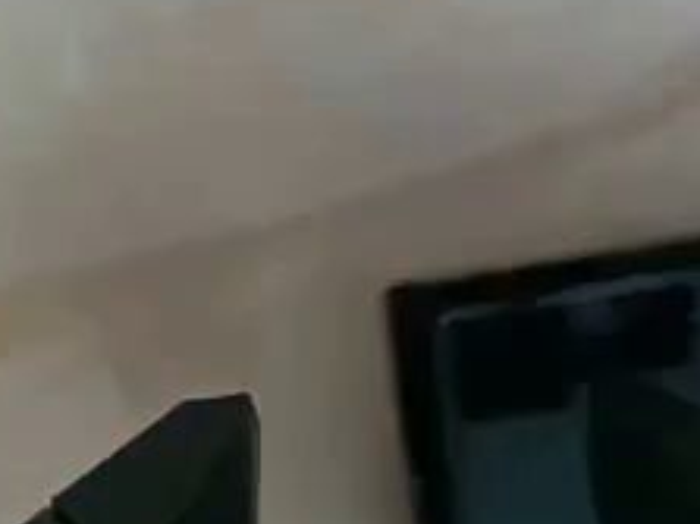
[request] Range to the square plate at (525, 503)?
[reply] 12.2 cm.
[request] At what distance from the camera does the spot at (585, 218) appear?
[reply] 11.4 cm.
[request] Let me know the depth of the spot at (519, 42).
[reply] 10.7 cm.
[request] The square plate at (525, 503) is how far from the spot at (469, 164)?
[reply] 4.2 cm.
